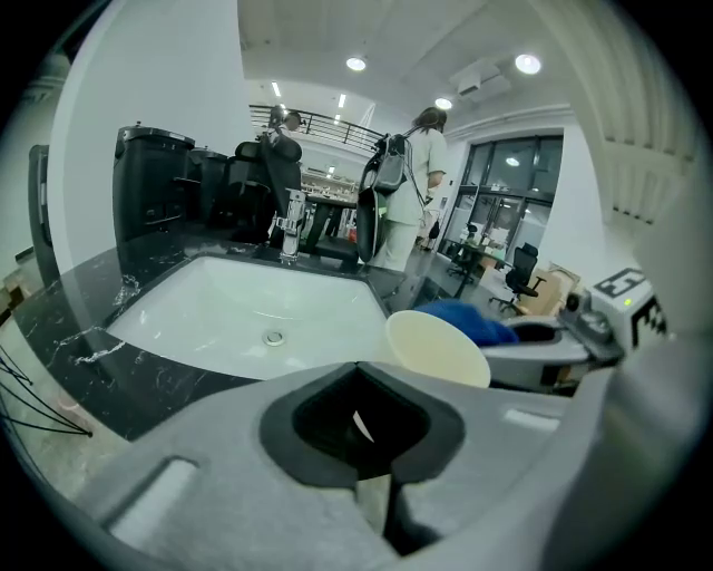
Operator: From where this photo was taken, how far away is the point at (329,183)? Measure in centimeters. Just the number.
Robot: 517.1
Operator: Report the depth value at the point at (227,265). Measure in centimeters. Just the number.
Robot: 34.1
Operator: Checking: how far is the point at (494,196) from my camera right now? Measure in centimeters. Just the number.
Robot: 387.9
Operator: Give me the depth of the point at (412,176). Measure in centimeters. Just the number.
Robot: 85.6
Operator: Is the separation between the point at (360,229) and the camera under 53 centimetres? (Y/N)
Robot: N
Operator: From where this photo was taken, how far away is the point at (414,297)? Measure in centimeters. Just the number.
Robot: 42.8
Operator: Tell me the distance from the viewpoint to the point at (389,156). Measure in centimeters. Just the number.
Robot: 80.7
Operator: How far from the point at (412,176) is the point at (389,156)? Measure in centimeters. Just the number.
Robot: 17.7
